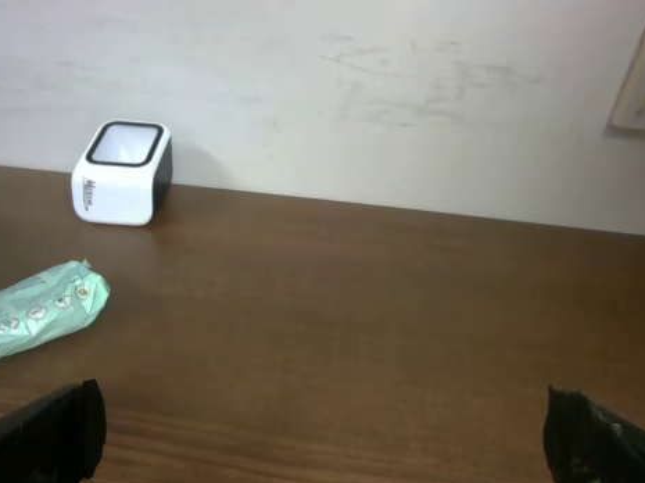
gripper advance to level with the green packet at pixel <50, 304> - 21.3 centimetres
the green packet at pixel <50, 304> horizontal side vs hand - left
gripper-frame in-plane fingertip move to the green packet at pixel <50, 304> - left 19.8 centimetres; down 10.5 centimetres
